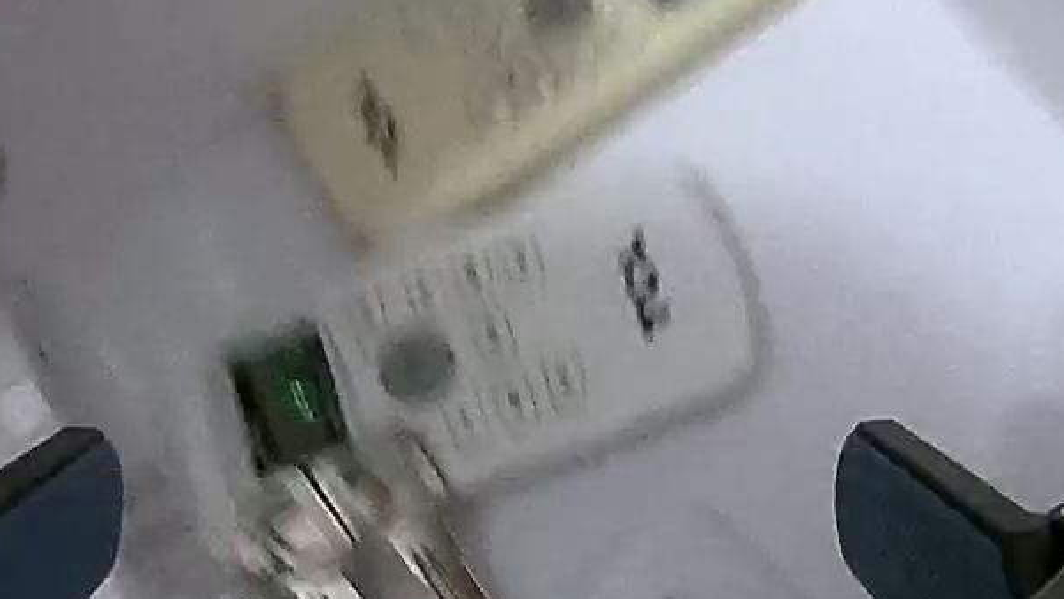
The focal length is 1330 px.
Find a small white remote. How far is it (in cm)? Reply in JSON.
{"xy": [537, 339], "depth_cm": 26.9}
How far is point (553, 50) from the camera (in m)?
0.296
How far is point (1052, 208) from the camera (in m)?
0.267
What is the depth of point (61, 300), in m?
0.307
